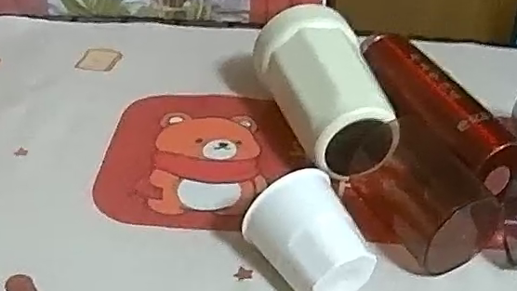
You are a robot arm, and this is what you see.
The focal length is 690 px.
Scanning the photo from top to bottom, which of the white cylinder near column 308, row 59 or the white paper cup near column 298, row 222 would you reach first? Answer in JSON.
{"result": "the white cylinder"}

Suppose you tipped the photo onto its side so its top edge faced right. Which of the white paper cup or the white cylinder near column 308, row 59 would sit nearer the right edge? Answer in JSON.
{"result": "the white cylinder"}

